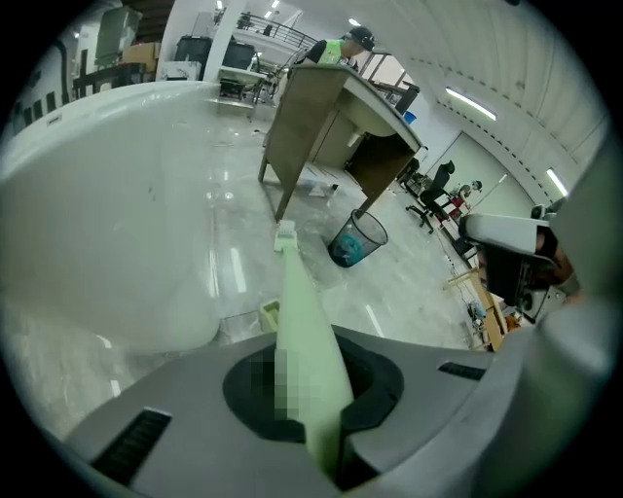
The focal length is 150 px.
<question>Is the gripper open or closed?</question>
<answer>The gripper is closed around a pale green object.</answer>
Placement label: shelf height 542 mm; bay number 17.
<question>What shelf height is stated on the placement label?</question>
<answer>542 mm</answer>
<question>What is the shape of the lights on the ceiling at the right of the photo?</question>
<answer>Long, narrow and straight</answer>
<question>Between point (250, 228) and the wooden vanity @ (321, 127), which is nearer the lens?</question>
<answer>the wooden vanity @ (321, 127)</answer>
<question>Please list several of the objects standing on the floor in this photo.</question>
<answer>White tub, wooden vanity, mesh bin, office chair</answer>
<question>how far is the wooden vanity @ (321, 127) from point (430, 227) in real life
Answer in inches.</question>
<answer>112.5 inches</answer>
